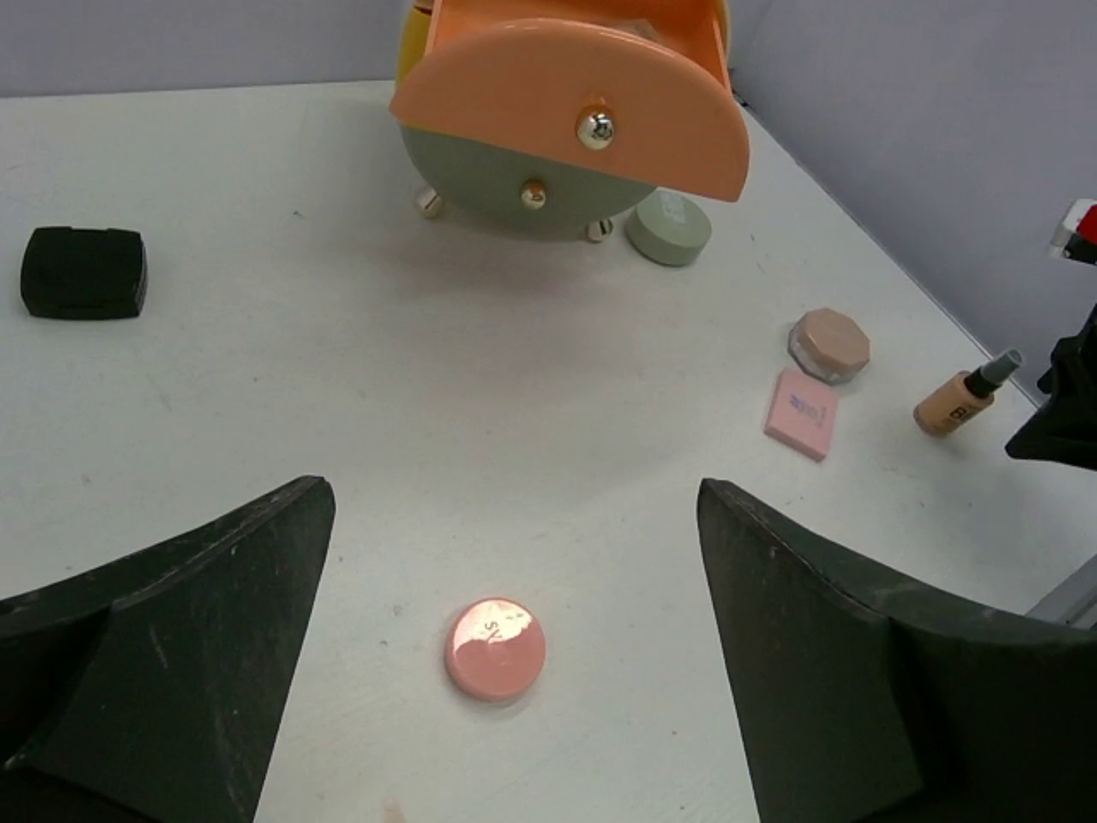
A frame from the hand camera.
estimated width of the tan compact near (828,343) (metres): 0.066
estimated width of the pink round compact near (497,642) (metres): 0.055
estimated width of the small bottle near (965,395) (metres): 0.035
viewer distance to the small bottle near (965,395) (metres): 0.558
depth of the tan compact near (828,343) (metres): 0.581
